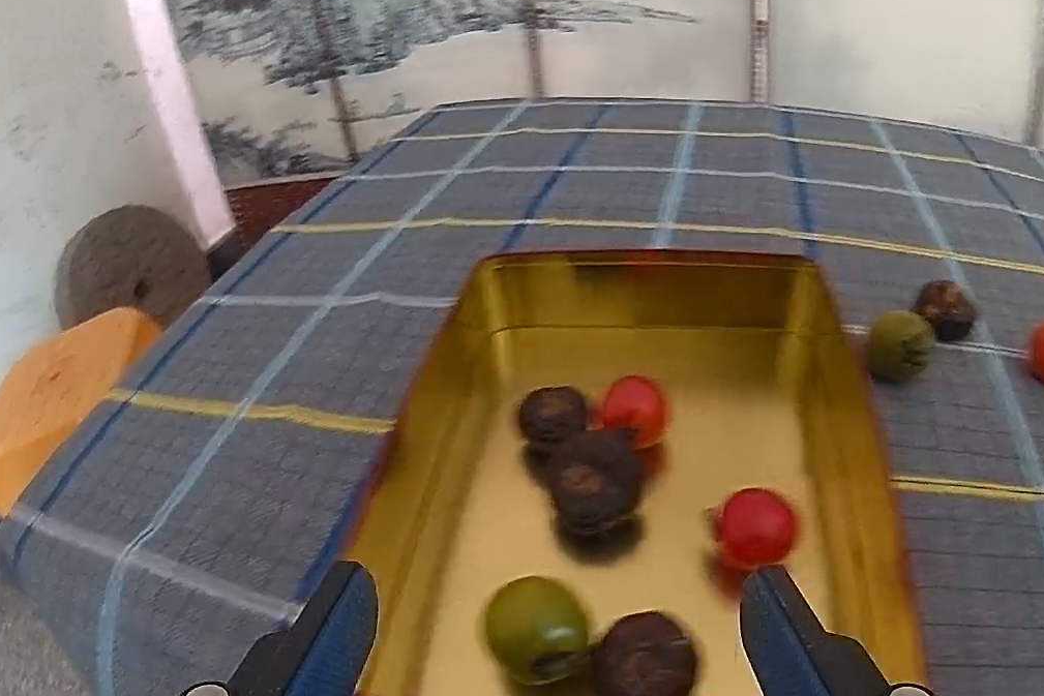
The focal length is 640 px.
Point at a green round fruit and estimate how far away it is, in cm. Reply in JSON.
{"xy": [534, 628], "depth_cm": 18.3}
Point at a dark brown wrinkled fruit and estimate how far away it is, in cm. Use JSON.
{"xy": [645, 671], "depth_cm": 17.7}
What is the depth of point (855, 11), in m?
0.78
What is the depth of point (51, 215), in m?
1.14
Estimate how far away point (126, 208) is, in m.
1.29
